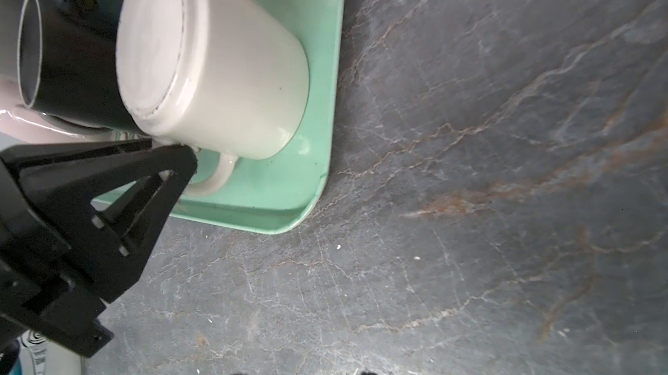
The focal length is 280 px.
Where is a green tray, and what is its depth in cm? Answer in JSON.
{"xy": [272, 190], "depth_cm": 20.1}
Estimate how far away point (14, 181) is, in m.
0.12
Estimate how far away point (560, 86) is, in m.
0.11
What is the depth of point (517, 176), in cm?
12.1
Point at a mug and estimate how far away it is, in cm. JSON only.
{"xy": [213, 78], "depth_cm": 13.2}
